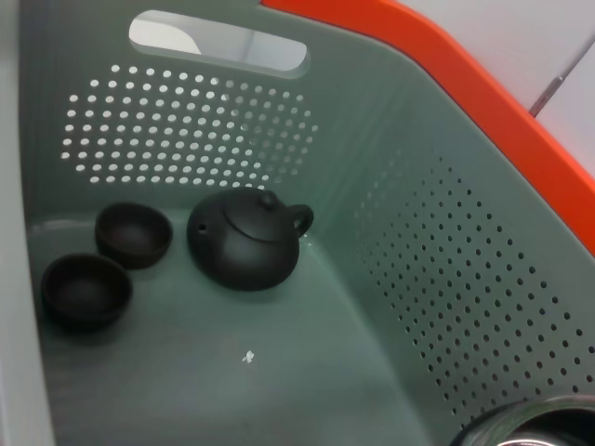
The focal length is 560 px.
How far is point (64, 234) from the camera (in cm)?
37.4
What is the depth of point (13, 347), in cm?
14.7
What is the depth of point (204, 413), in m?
0.329
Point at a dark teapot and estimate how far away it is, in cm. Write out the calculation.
Position in the image: (246, 239)
Edge pixels: (189, 217), (298, 257)
Size in the image = √((298 − 189)² + (257 − 217)²) = 116 px
True size ≈ 8.1 cm
Distance = focal length × true size / size in the image = 560 × 8.1 / 116 = 39.1 cm
